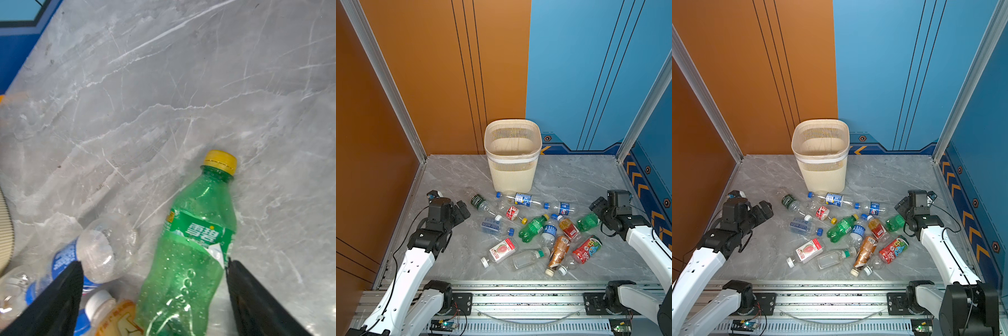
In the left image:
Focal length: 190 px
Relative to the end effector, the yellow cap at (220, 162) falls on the right.
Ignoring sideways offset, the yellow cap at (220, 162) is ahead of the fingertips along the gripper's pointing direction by 9.7 centimetres.
